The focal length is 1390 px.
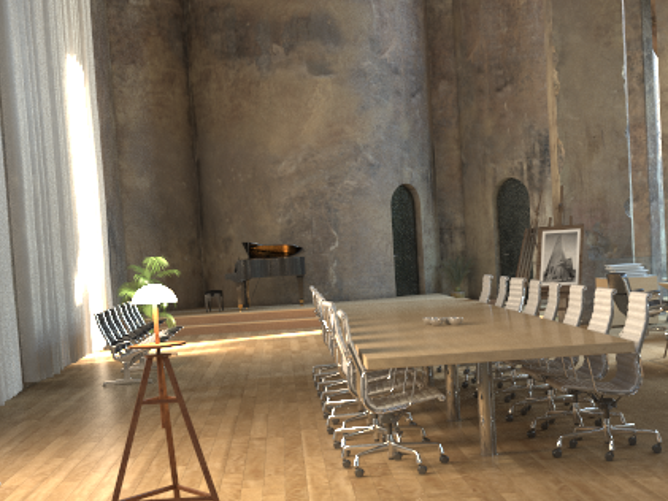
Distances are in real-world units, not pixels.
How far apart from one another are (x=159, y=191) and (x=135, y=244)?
1236 mm

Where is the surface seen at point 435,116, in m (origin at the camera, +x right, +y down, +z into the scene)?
(2.16, -2.82, 29.84)

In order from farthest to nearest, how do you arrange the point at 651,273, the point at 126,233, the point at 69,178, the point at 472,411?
the point at 651,273 > the point at 126,233 > the point at 69,178 > the point at 472,411

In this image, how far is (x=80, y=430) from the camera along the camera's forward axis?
39.0 ft

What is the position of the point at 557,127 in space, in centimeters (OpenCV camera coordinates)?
(343, -186, 2145)

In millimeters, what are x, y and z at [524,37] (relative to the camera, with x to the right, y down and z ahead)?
(3827, -4251, 28303)

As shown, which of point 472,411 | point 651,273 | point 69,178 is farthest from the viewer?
point 651,273

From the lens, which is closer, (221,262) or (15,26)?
(15,26)

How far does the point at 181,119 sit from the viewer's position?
29057 mm

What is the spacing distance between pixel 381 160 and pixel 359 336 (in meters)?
18.1

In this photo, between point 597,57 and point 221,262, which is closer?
point 597,57

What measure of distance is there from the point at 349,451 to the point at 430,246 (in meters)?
19.9

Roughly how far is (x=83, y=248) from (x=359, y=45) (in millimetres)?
9549

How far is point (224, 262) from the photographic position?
94.0ft

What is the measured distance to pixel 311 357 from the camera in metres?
18.3

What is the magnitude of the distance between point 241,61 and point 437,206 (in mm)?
5160

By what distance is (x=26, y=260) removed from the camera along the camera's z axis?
16.2m

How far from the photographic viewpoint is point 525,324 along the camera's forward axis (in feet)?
34.3

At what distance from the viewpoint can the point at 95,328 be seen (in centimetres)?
2095

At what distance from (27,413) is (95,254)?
28.1 feet

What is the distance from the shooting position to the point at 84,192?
68.7ft

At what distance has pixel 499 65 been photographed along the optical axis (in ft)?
94.0
